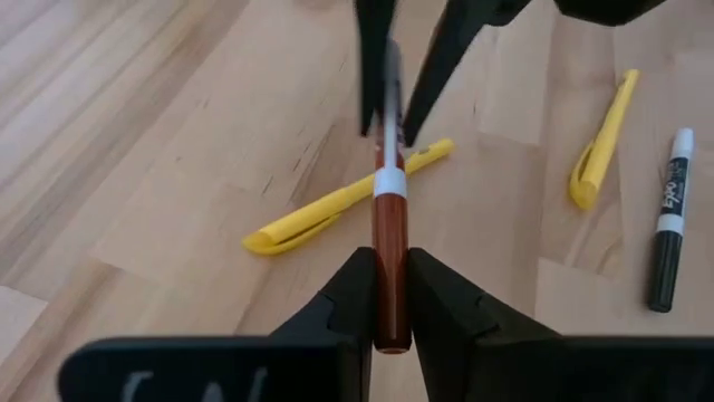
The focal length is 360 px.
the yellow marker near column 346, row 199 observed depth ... 21 centimeters
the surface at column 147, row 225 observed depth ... 20 centimeters
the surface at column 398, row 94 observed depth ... 14 centimeters
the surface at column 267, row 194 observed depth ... 21 centimeters
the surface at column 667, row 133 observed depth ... 25 centimeters
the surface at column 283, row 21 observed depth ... 29 centimeters
